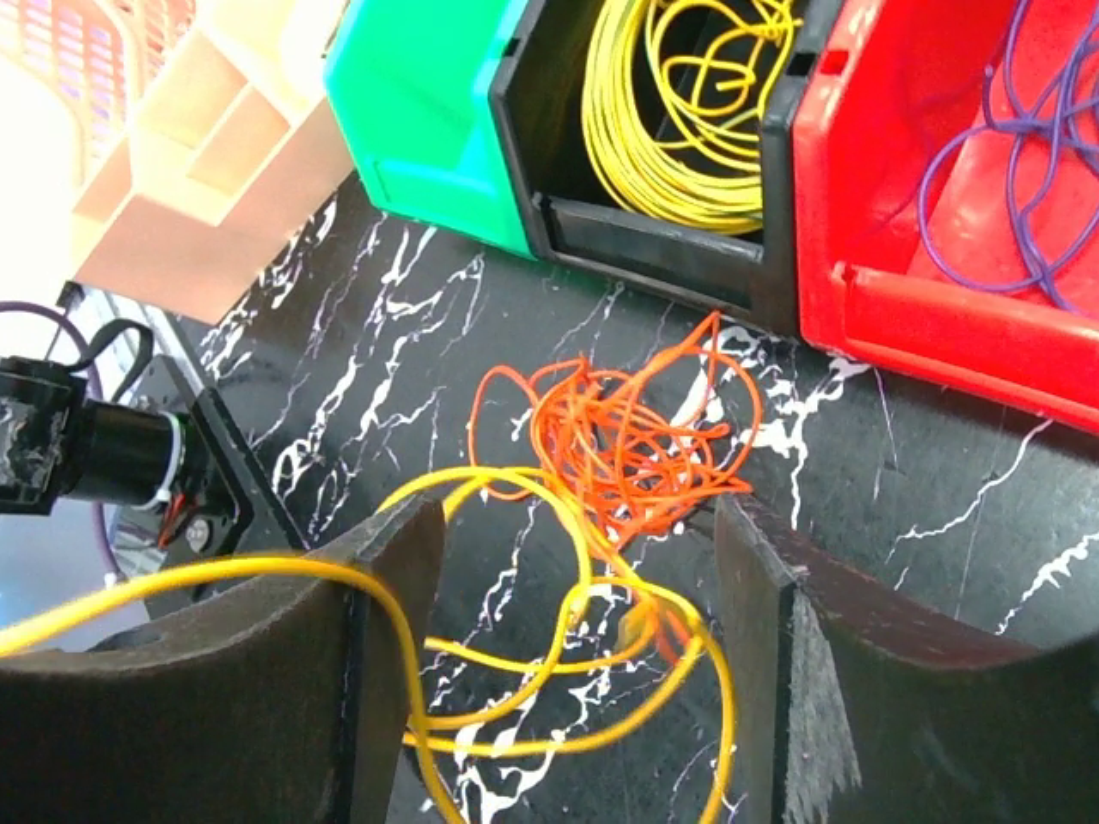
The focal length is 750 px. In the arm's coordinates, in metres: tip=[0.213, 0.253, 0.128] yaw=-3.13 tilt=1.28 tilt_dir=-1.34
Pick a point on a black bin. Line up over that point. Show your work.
Black bin: at (720, 273)
Spot straight below the gripper: (791, 569)
Offset right in the picture ≈ 0.002 m
Offset up in the picture ≈ 0.085 m
Picture right, in the arm's axes = (cos(yaw), sin(yaw)) = (cos(-3.13), sin(-3.13)) = (-1.000, -0.012)
Picture up, in the arm's axes = (-sin(yaw), cos(yaw)) = (0.012, -1.000)
Move = offset right × picture right + offset up × picture up = 0.002 × (-1.000, -0.012) + 0.085 × (0.012, -1.000) = (-0.001, -0.085) m
New position = tip + move = (0.213, 0.253) + (-0.001, -0.085) = (0.212, 0.168) m
Distance to move = √((-0.001)² + (-0.085)²) = 0.085 m
Already lined up (within 0.02 m)? 0.085 ≥ 0.02, so no
